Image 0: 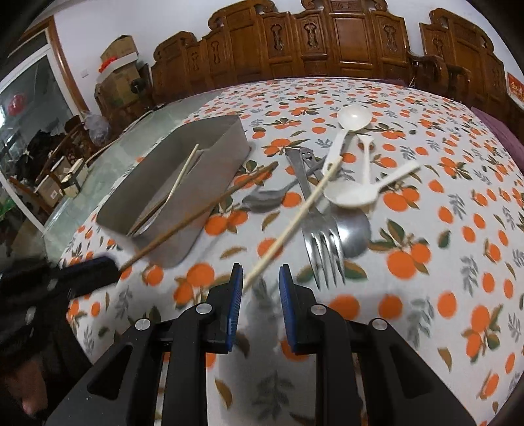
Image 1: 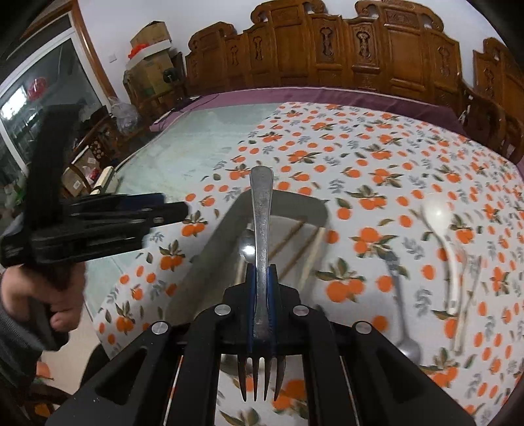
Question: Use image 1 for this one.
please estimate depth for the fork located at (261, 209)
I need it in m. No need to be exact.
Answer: 0.14m

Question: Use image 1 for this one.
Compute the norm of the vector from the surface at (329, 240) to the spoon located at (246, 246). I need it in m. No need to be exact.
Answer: 0.11m

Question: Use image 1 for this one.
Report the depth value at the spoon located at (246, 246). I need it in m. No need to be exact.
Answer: 0.27m

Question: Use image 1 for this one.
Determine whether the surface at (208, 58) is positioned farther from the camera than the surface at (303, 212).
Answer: Yes

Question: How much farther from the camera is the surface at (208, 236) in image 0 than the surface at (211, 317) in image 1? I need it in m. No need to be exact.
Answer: 0.12m

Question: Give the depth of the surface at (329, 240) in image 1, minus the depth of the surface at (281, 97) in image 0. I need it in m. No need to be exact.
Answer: -0.16m

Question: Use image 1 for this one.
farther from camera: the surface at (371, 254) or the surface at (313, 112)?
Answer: The surface at (313, 112)

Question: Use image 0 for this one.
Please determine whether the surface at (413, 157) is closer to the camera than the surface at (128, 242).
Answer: No

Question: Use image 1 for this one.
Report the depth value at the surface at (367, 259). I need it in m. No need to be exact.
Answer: 0.22m

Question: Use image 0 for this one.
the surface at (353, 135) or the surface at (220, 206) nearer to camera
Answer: The surface at (220, 206)

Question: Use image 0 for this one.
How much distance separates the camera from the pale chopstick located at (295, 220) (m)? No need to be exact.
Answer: 0.17m

